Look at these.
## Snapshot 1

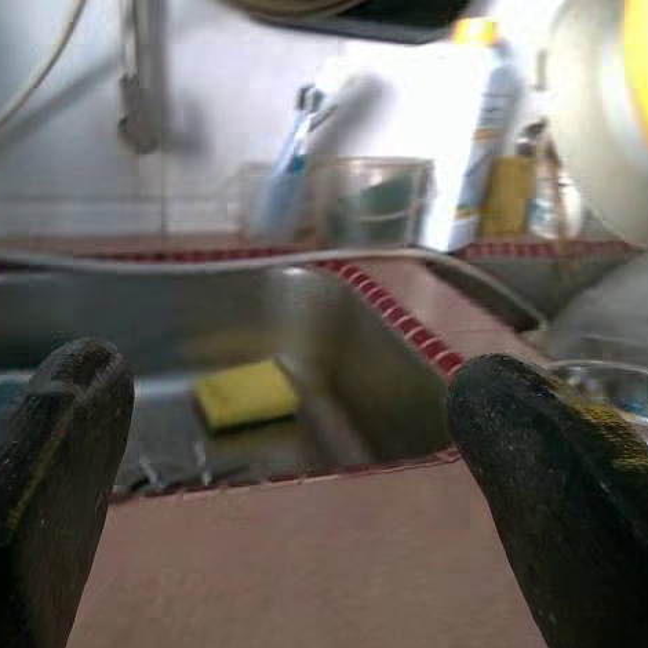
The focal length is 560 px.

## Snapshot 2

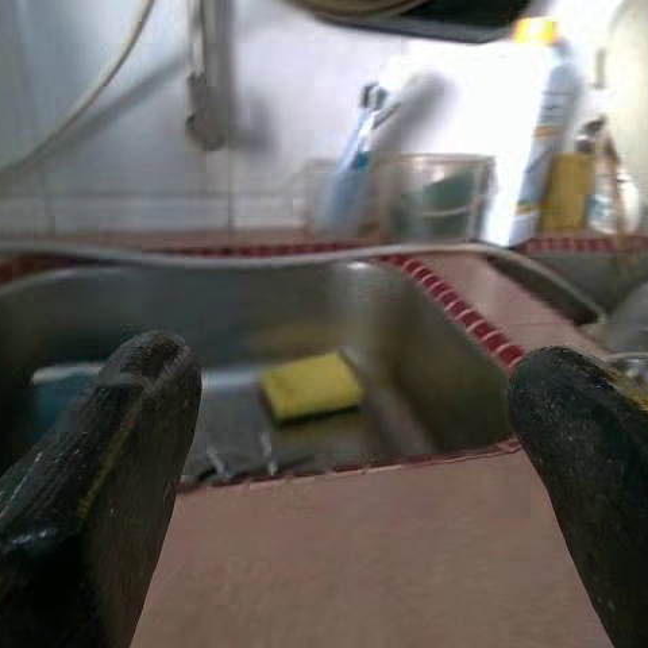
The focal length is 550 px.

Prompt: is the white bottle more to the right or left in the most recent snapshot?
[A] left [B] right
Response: [B] right

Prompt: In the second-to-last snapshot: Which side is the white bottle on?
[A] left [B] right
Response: [B] right

